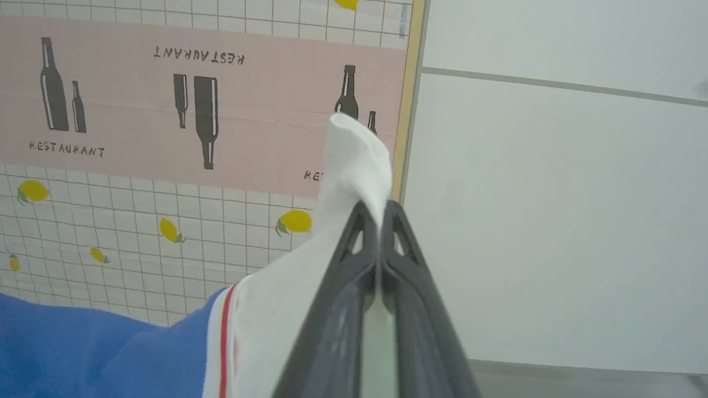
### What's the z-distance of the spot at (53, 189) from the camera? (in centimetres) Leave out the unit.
76.2

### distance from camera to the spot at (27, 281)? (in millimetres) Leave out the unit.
859

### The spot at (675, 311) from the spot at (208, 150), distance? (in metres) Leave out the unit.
1.299

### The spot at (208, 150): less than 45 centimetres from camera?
No.

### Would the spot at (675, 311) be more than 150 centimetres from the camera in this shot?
No.

